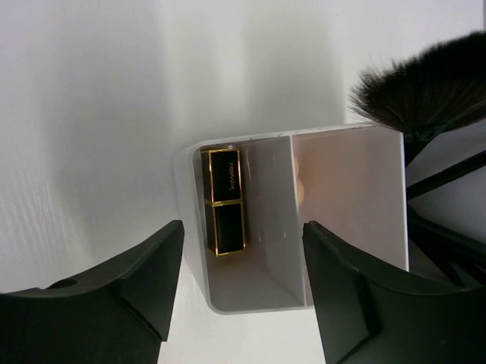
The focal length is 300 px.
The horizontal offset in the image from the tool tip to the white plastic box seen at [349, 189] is 7 cm to the right.
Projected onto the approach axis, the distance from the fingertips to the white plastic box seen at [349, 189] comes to 4 cm.
